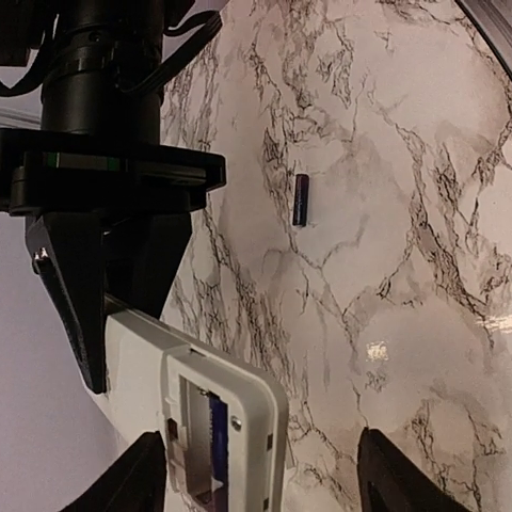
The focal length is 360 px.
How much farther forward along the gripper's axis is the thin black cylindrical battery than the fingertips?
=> 9 inches
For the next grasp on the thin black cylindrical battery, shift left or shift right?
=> right
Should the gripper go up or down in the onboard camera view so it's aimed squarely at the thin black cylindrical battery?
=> up
